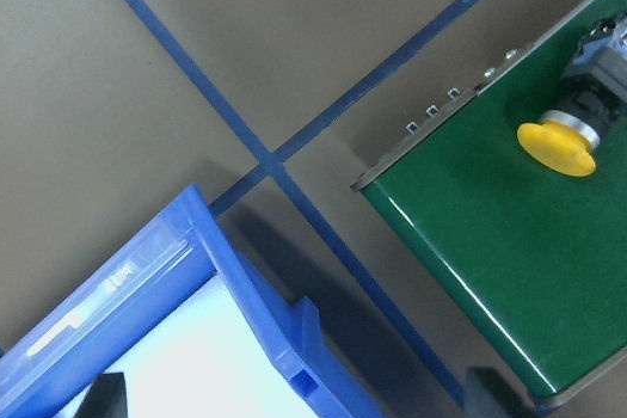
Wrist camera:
Operator: Can you tell whether the yellow button seen at <553, 143> is broader than 2 inches? True or false?
Robot: False.
Operator: The blue bin seen at <174, 269> is how far from the yellow button seen at <553, 143> in inches?
Robot: 9.0 inches.
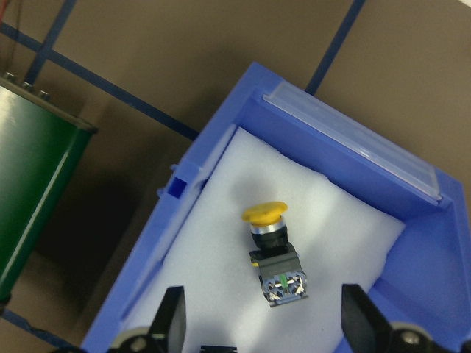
Operator: The blue bin seen at <422, 287> is how far from the yellow button seen at <263, 215> in inches?
Robot: 5.3 inches.
